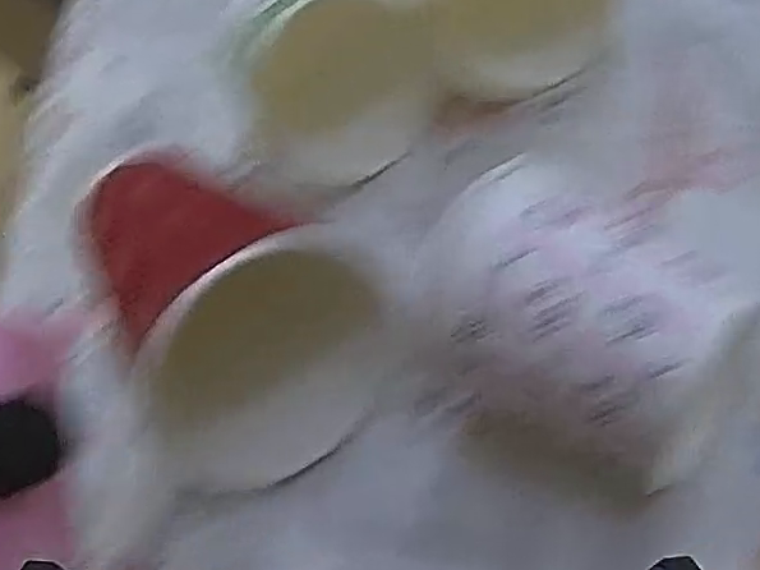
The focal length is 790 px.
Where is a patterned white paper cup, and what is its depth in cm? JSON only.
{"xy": [577, 329], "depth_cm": 17.2}
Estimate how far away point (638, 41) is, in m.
0.250
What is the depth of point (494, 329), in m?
0.183
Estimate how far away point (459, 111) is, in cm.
27.9
